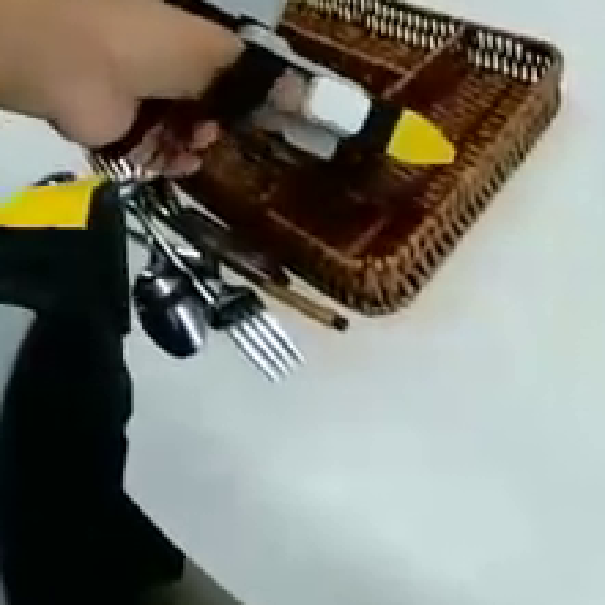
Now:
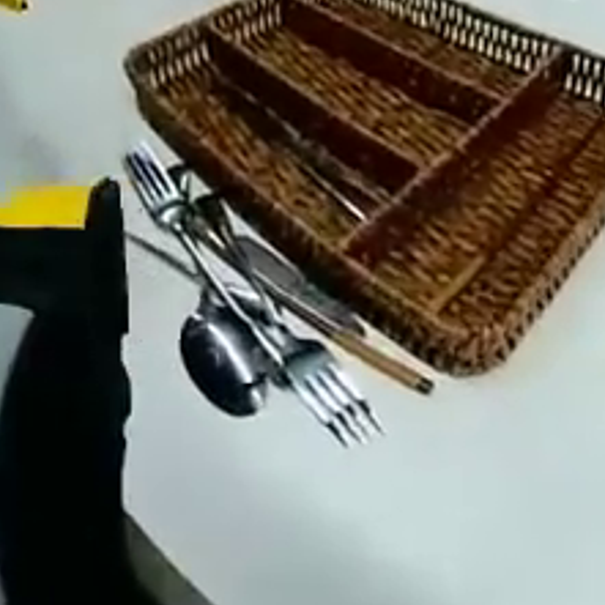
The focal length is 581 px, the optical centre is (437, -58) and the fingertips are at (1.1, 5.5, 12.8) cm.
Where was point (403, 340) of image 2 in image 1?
[323, 285]
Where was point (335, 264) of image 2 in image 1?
[266, 223]
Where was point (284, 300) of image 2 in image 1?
[221, 256]
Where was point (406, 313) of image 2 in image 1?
[327, 262]
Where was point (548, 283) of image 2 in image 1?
[451, 231]
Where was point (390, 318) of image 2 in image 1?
[312, 268]
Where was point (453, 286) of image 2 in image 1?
[367, 237]
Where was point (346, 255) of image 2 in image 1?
[275, 215]
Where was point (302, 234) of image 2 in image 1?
[237, 200]
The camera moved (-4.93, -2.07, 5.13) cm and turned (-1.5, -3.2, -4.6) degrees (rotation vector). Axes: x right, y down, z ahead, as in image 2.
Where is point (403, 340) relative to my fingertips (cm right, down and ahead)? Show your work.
In image 1: (323, 285)
Lens distortion: too large to triangulate
Depth by eye ≈ 25.1 cm
Right of the camera ≈ -1.8 cm
Down from the camera ≈ 20.9 cm
Offset = (right, down, depth) - fingertips = (-1.8, 20.9, 25.1) - (1.1, 5.5, 12.8) = (-2.9, 15.4, 12.3) cm
Would closing now pinch that exact spot? no
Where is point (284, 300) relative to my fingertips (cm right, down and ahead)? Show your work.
In image 1: (221, 256)
Lens distortion: too large to triangulate
Depth by eye ≈ 27.7 cm
Right of the camera ≈ -8.8 cm
Down from the camera ≈ 20.5 cm
Offset = (right, down, depth) - fingertips = (-8.8, 20.5, 27.7) - (1.1, 5.5, 12.8) = (-9.9, 15.0, 14.9) cm
Would closing now pinch that exact spot? no
